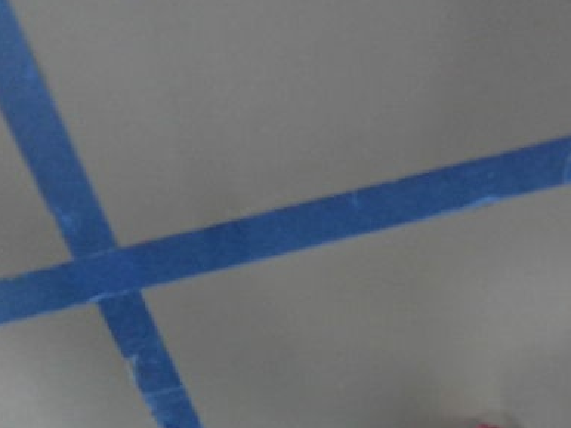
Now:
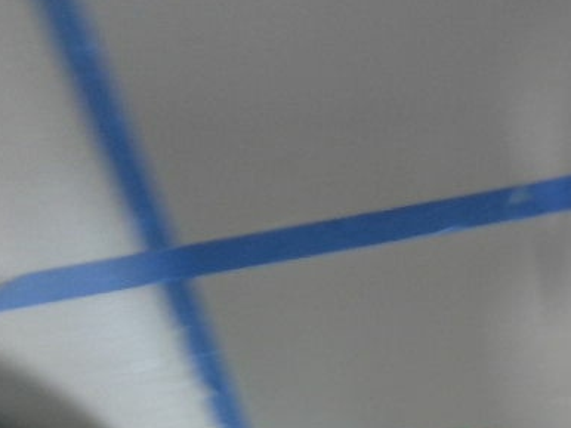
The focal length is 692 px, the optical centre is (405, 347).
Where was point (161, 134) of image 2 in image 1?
[70, 87]
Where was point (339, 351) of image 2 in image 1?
[344, 376]
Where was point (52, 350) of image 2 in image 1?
out of view
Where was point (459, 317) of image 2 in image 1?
[501, 320]
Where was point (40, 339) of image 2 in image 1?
out of view
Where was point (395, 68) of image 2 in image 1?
out of view
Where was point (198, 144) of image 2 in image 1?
[125, 99]
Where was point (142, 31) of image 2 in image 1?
out of view
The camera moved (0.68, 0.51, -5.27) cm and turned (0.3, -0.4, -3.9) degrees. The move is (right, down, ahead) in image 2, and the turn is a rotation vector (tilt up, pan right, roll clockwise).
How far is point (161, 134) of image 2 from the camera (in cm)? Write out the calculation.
Same point in image 1: (70, 87)
Lens distortion: small
Without the rotation = (70, 87) rotated by (-0.3, 0.4, 3.9) degrees = (95, 70)
Disparity in x = 95 − 161 = -66 px
Pixels from centre = 95 − 405 = -310 px
Depth = (focal length × move right − pixels from centre × move ahead) ÷ disparity = (692 × 0.68 − (-310) × (-5.27)) ÷ (-66) = (470.56 − 1633.7) ÷ (-66) = -1163.14 ÷ (-66) = 17.6 cm
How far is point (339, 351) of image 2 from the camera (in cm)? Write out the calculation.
Same point in image 1: (344, 376)
Lens distortion: small
Without the rotation = (344, 376) rotated by (-0.3, 0.4, 3.9) degrees = (347, 376)
Disparity in y = 376 − 351 = 25 px
Pixels from centre = 376 − 347 = 29 px
Depth = (focal length × move down − pixels from centre × move ahead) ÷ disparity = (692 × 0.51 − 29 × (-5.27)) ÷ 25 = (352.92 − (-152.83)) ÷ 25 = 505.75 ÷ 25 = 20.2 cm
